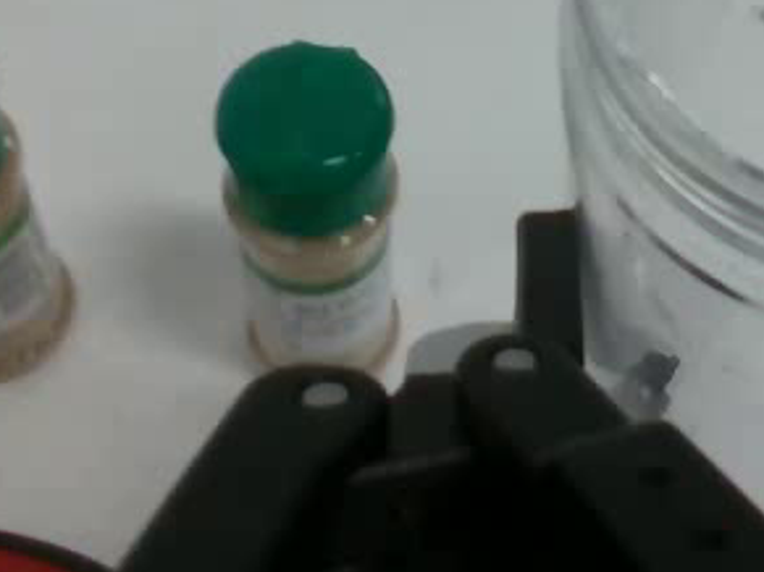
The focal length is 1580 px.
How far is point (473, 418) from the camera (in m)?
0.140
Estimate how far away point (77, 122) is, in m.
0.434
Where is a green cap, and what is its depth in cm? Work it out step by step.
Pixel: (305, 116)
Edges: (304, 43), (304, 234)
Size in pixels = 234 - 43 = 191 px
True size ≈ 4.0 cm
Distance = focal length * true size / size in pixels = 1580 * 4.0 / 191 = 33.1 cm
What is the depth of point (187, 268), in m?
0.411
